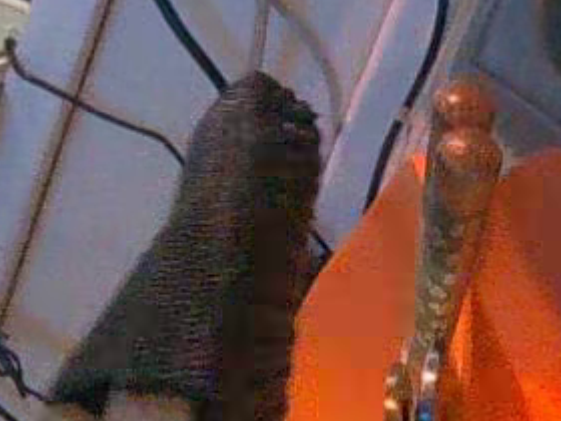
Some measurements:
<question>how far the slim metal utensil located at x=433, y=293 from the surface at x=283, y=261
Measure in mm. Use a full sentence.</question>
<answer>The Euclidean distance from the slim metal utensil located at x=433, y=293 to the surface at x=283, y=261 measures 45 millimeters.</answer>
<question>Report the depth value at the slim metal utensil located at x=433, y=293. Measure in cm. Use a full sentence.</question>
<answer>Relative to the camera, the slim metal utensil located at x=433, y=293 sits at a depth of 12.4 centimeters.</answer>
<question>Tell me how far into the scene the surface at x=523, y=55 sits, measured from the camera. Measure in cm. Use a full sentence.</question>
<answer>From the lens, the surface at x=523, y=55 is about 34.6 centimeters away.</answer>
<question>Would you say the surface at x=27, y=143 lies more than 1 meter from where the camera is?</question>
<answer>no</answer>
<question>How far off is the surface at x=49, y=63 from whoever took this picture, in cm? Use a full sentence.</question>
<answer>The distance between the lens and the surface at x=49, y=63 is 47.1 centimeters.</answer>
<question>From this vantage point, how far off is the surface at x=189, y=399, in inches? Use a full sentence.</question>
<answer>The distance from the camera to the surface at x=189, y=399 is 2.5 inches.</answer>
